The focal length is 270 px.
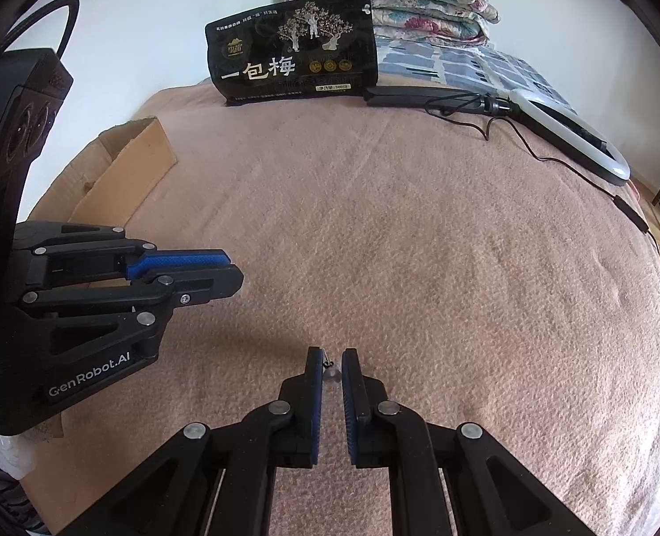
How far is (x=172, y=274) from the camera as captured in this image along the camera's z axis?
109 millimetres

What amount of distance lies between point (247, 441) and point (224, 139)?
0.313 m

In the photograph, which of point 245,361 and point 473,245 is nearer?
point 245,361

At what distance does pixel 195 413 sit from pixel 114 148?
377 mm

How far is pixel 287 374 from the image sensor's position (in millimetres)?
133

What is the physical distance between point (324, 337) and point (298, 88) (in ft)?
1.109

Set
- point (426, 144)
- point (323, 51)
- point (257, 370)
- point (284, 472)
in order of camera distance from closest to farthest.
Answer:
point (284, 472) < point (257, 370) < point (426, 144) < point (323, 51)

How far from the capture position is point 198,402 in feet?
0.412

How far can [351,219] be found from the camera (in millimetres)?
189

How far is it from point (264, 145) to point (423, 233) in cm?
18.7

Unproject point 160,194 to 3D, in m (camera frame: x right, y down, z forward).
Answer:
(-0.175, -0.079, 0.236)

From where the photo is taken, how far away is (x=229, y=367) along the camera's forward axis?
136 mm

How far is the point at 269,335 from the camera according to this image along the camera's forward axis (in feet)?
0.476

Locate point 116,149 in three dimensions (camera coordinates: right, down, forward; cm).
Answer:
(-30.4, -17.6, 27.3)

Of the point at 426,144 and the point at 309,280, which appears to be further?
the point at 426,144

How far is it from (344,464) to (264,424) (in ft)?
0.217

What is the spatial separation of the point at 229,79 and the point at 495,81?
0.573m

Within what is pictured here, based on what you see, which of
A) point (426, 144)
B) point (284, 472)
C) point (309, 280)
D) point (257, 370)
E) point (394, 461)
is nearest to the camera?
point (394, 461)

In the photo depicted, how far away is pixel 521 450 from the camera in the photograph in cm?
9.4

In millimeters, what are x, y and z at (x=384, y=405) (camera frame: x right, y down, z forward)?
(18, 44, 79)

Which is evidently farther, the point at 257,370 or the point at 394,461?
the point at 257,370

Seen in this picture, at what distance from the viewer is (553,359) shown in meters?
0.117

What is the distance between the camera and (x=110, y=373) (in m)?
0.061
